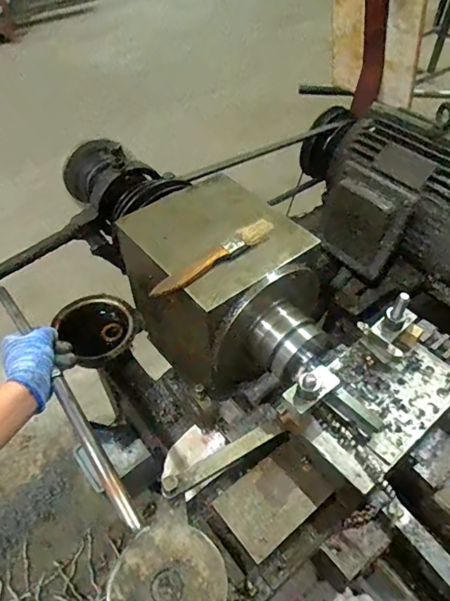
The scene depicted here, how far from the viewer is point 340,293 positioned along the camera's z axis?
703 mm

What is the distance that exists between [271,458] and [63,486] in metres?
1.047

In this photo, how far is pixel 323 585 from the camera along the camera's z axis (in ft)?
1.607

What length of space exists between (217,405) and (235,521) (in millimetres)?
154

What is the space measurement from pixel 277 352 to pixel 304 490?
137 mm

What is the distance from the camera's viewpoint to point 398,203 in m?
0.583

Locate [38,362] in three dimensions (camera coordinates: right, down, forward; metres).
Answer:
(-0.221, 0.074, 0.524)

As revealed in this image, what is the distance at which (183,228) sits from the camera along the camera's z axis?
0.483 m

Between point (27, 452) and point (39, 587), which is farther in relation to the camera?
point (27, 452)

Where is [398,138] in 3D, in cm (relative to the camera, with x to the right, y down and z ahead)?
(25.3, -23.7, 64.7)

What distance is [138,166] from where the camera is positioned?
2.024 feet

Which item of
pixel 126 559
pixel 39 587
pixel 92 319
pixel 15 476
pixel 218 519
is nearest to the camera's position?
pixel 126 559

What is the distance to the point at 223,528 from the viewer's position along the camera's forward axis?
1.406ft

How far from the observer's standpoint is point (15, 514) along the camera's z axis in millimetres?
1241

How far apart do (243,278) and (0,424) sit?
297mm

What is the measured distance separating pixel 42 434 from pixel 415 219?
4.143 feet

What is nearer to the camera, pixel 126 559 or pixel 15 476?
pixel 126 559

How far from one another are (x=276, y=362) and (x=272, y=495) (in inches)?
5.09

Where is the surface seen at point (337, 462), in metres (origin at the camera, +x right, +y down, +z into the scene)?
(0.105, 0.151, 0.415)

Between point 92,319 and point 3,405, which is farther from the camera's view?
point 92,319

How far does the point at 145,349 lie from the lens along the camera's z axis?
2.337 ft

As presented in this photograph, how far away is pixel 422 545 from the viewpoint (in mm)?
410

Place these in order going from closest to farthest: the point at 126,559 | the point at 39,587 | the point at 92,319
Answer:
the point at 126,559 < the point at 92,319 < the point at 39,587
